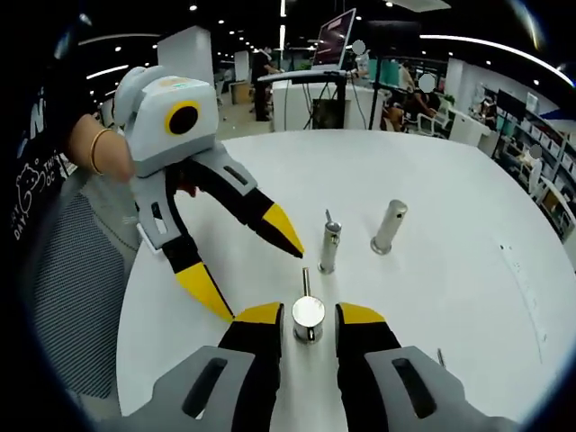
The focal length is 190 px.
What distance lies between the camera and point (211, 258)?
0.20 metres

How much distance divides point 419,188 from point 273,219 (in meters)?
0.29

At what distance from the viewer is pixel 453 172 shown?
1.170 ft

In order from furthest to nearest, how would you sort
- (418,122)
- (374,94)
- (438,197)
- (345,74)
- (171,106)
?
(418,122)
(374,94)
(345,74)
(438,197)
(171,106)

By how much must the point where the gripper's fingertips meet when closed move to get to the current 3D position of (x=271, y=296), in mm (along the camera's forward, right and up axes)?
(46, -32, -12)

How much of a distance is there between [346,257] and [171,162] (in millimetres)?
193

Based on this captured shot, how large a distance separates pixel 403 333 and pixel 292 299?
0.11m

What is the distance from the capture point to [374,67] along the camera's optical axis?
120.4cm

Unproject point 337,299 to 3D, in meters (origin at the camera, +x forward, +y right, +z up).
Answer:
(0.168, 0.035, -0.076)

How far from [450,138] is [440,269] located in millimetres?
3538

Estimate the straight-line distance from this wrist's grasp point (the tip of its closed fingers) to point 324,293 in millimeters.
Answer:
52

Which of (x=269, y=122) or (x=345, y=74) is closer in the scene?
(x=345, y=74)

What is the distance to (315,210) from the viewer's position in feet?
0.84

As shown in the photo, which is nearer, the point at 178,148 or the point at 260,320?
the point at 260,320

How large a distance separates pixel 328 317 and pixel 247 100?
5042 mm

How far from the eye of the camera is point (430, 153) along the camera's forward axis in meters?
0.42

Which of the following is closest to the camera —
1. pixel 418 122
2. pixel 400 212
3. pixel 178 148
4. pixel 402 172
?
pixel 178 148

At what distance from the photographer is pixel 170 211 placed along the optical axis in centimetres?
10.9

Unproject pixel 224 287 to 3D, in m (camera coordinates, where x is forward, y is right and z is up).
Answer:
(0.176, -0.078, -0.070)

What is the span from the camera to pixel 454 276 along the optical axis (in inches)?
6.69

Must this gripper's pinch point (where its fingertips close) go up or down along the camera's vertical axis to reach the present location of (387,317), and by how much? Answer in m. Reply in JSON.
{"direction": "down", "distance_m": 0.031}

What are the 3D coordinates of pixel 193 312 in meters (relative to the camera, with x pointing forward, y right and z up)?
(0.153, -0.109, -0.094)

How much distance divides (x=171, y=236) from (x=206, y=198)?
197mm

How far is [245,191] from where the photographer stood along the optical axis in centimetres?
14.8

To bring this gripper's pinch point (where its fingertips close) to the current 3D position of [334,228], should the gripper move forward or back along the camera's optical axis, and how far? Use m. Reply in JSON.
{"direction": "forward", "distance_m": 0.023}

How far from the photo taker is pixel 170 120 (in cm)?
8.6

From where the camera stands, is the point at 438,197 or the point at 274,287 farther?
the point at 438,197
